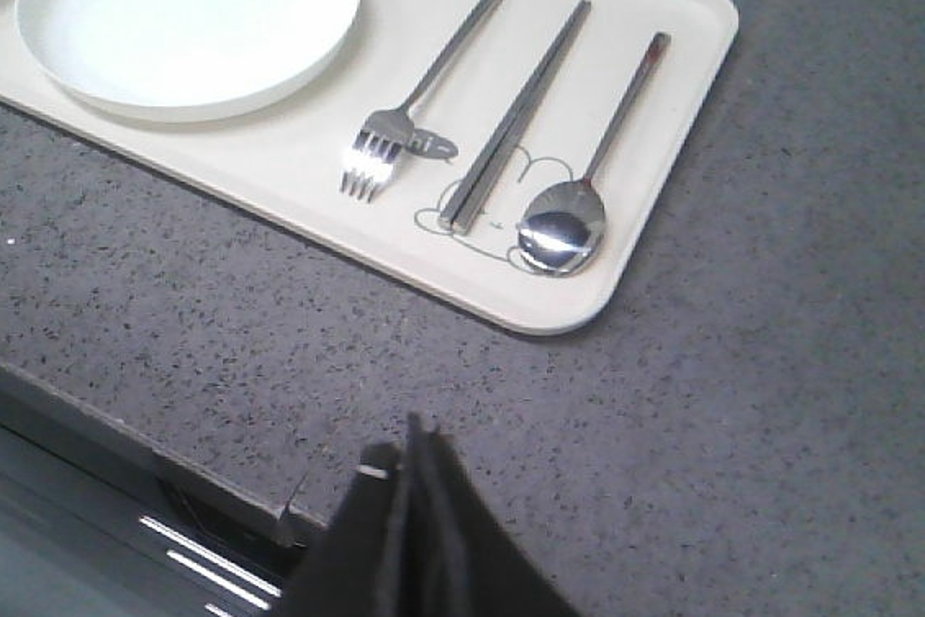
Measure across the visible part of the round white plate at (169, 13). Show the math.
True span ≈ 17.9 cm
Edge pixels: (17, 14), (354, 14)
Span in the image = 354 − 17 = 337 px
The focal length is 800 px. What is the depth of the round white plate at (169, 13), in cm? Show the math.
Depth = focal length × true span ÷ span in the image = 800 × 17.9 ÷ 337 = 42.5 cm
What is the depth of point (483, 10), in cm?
46.1
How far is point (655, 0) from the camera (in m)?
0.474
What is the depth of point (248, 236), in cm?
37.4
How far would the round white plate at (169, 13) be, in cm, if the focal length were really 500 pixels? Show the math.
Depth = focal length × true span ÷ span in the image = 500 × 17.9 ÷ 337 = 26.6 cm
